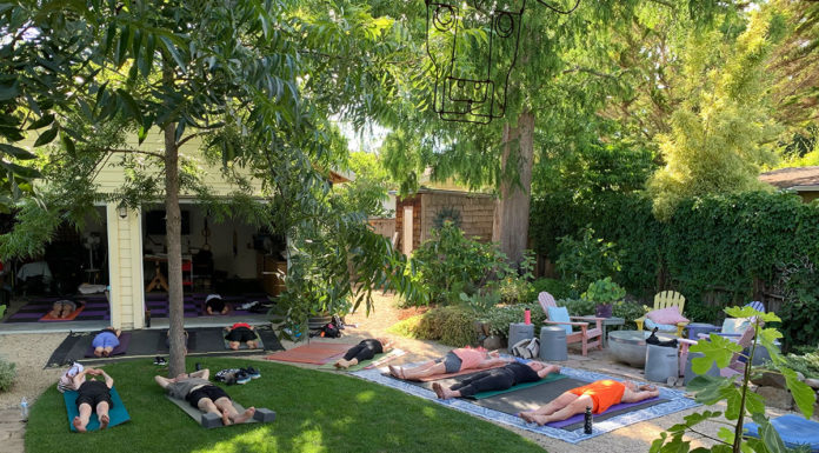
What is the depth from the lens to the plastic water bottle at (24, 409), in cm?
652.7
